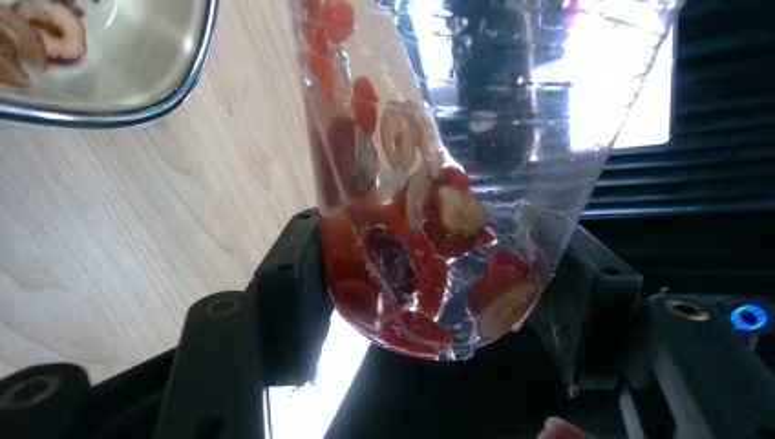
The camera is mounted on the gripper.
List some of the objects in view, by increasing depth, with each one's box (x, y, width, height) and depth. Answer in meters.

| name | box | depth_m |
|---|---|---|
| red dried fruit slice | [439, 166, 33, 24] | 0.085 |
| red dried fruit slice | [422, 183, 66, 75] | 0.089 |
| red dried fruit slice | [380, 203, 31, 40] | 0.090 |
| brown dried fruit slice | [0, 4, 49, 66] | 0.093 |
| red dried fruit slice | [488, 251, 44, 27] | 0.094 |
| red dried fruit slice | [408, 232, 40, 84] | 0.094 |
| red dried fruit slice | [466, 265, 71, 75] | 0.098 |
| red dried fruit slice | [402, 311, 51, 35] | 0.101 |
| red dried fruit slice | [331, 280, 51, 47] | 0.102 |
| red dried fruit slice | [324, 249, 47, 35] | 0.103 |
| red dried fruit slice | [15, 0, 73, 64] | 0.104 |

